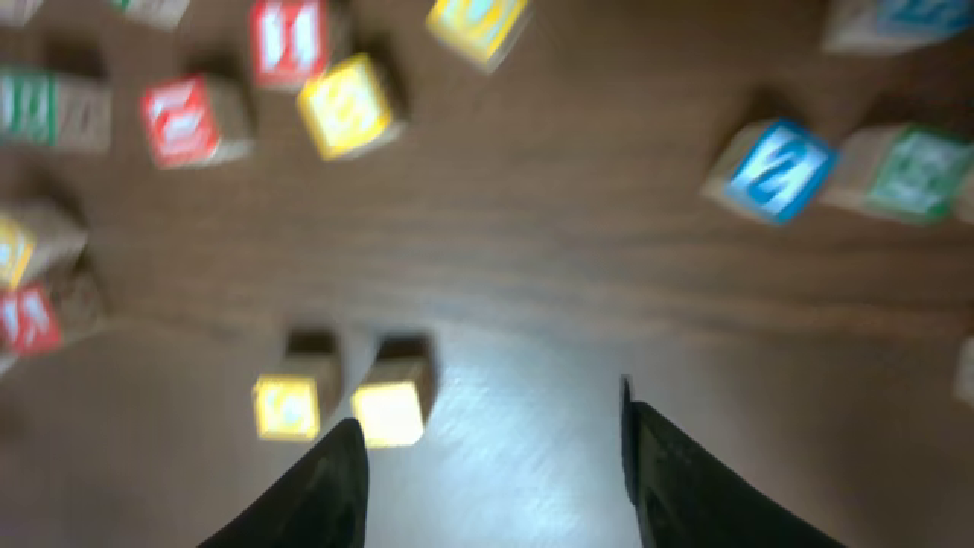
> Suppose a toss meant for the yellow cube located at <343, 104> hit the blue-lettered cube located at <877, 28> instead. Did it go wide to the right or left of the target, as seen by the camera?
right
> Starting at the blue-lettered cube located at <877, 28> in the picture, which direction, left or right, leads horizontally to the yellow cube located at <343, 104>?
left
